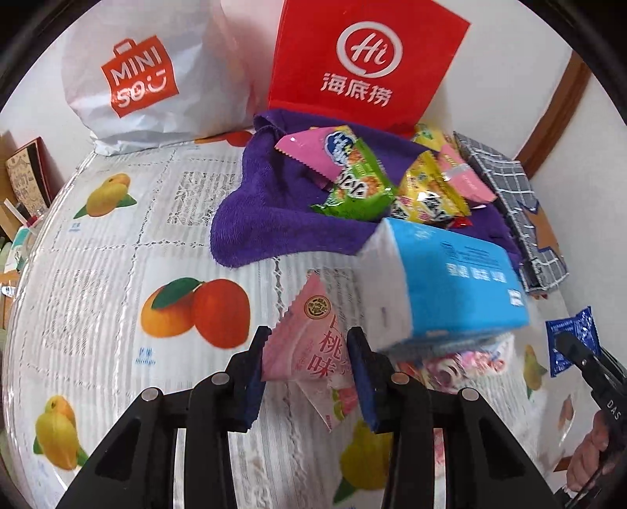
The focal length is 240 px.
Is the crinkled pink peach-print snack packet near [313, 344] at less than 7 inches from the camera? Yes or no?
Answer:
yes
Is the camera closer to point [209, 383] than to point [255, 459]? Yes or no?
Answer:
yes
So how far away from us is point [397, 236] in this picture? Measure in inches. Just the number.
Answer:
6
